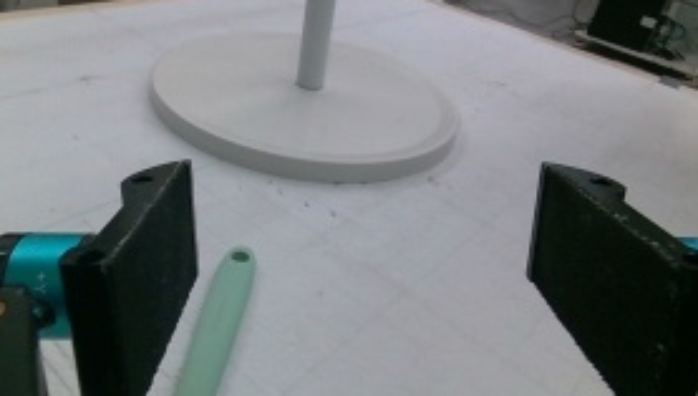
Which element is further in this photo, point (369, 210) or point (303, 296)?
point (369, 210)

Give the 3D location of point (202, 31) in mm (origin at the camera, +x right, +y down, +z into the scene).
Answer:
(-126, -143, 456)

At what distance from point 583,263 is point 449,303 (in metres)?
0.147

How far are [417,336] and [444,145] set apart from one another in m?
0.152

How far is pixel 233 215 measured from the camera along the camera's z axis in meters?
0.257

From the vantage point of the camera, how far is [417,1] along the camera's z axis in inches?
26.65

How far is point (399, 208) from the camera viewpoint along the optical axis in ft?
0.952

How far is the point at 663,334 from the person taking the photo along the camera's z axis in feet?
0.246

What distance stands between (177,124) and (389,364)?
0.184 m

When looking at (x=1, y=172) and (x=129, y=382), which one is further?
(x=1, y=172)

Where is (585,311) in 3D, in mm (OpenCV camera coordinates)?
(39, 19, 94)

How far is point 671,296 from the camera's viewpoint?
0.240 ft

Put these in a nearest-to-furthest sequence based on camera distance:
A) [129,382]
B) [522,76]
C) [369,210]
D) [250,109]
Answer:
[129,382], [369,210], [250,109], [522,76]

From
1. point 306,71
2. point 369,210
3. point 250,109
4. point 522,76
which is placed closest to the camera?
point 369,210

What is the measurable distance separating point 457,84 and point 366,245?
0.813 ft

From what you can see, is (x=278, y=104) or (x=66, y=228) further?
(x=278, y=104)

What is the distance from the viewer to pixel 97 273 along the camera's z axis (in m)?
0.063

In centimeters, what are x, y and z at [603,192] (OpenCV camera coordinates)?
(4.2, -0.1, 9.4)

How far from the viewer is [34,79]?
13.10 inches

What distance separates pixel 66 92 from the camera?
327 mm

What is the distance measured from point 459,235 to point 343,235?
6.1 cm

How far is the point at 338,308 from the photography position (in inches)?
8.75

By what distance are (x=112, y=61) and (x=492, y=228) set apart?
281 millimetres
